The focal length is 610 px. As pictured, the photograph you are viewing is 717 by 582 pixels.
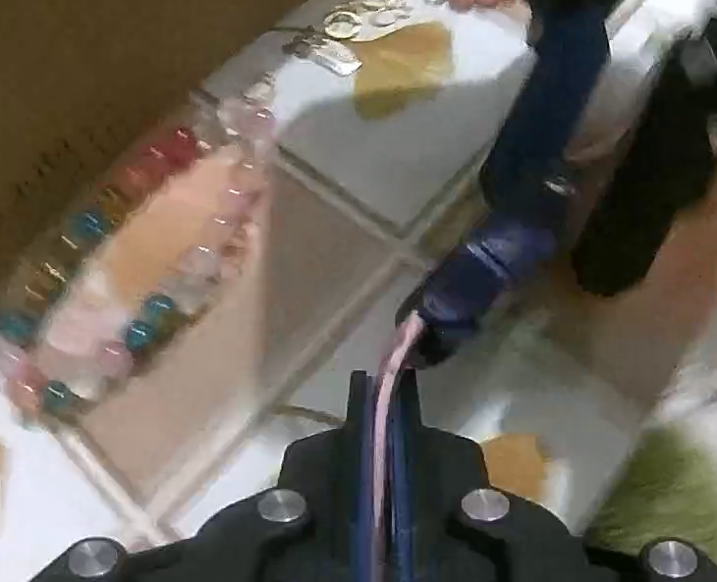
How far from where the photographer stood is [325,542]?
0.082 m

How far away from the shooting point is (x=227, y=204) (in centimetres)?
15.6

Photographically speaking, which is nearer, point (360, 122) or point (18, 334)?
point (18, 334)

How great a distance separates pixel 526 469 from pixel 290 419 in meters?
0.054

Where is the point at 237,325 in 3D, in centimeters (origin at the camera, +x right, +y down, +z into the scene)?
(-2.9, 0.8, 14.1)

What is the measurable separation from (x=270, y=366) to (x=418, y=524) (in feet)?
0.204

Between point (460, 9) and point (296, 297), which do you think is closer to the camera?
point (296, 297)

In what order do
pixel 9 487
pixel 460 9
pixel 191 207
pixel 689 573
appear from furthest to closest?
pixel 460 9 → pixel 191 207 → pixel 9 487 → pixel 689 573

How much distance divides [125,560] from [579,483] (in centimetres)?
9.6

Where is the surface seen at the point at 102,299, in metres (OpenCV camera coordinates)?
(-0.066, 0.003, 0.145)

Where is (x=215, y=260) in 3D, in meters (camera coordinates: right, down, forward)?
(-0.036, -0.007, 0.149)

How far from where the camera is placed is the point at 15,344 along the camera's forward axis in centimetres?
14.0

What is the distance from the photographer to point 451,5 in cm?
18.7

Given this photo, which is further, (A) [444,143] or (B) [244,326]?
(A) [444,143]

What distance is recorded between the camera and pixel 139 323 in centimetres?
14.1

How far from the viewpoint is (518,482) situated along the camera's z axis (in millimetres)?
125

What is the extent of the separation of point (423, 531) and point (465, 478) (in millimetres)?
14

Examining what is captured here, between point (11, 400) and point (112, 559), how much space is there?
0.271ft

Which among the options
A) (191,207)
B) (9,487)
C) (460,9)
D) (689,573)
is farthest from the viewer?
(460,9)

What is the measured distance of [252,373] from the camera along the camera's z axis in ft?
0.447

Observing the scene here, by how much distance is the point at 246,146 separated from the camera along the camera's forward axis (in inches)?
6.44

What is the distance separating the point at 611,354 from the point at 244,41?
0.145 metres

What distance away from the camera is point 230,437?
0.428ft
